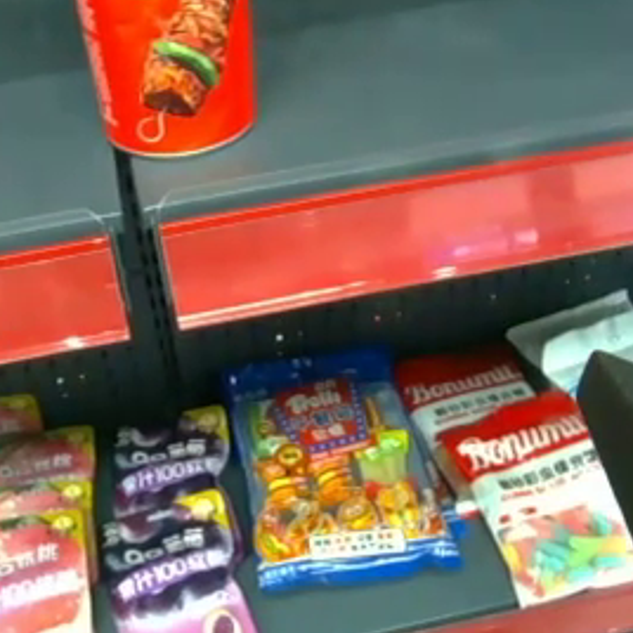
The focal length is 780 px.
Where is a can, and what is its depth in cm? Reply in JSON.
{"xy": [164, 17], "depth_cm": 27.4}
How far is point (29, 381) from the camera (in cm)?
71.6
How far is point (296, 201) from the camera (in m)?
0.285
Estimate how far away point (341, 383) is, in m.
0.717
